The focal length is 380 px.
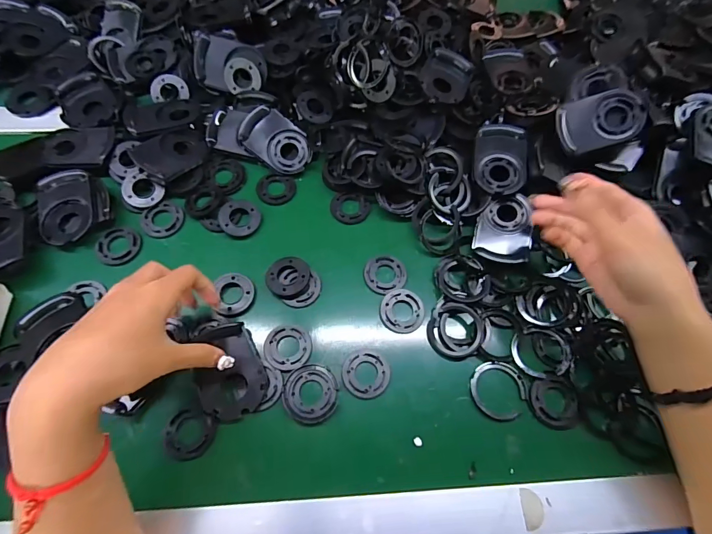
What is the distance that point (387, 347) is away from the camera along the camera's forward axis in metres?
0.364

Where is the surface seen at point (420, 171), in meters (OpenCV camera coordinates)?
(0.072, -0.107, 0.423)

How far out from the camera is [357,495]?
12.32 inches

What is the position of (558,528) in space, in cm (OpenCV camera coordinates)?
(16.1, 20.9, 30.2)

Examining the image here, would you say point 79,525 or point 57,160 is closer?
point 79,525

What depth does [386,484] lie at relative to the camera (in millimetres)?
316

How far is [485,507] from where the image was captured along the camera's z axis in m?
0.309

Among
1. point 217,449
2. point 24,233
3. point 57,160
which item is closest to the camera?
point 217,449

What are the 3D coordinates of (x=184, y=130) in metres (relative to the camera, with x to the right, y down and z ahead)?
(-0.207, -0.165, 0.457)

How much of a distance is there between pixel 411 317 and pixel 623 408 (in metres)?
0.208

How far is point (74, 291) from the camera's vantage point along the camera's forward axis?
369mm

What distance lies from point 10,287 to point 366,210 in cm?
36.4

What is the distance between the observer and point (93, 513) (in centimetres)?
23.9

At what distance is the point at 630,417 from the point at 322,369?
0.284 metres

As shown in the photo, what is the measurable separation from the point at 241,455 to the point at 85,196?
0.311m

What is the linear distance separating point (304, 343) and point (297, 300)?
4.4cm

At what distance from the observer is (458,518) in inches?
12.08

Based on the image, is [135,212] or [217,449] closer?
[217,449]

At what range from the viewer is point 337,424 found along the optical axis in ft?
1.094

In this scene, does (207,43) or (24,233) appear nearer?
(24,233)

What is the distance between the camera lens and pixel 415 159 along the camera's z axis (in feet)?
1.379

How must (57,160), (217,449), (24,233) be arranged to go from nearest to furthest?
1. (217,449)
2. (24,233)
3. (57,160)

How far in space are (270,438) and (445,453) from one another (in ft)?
0.497
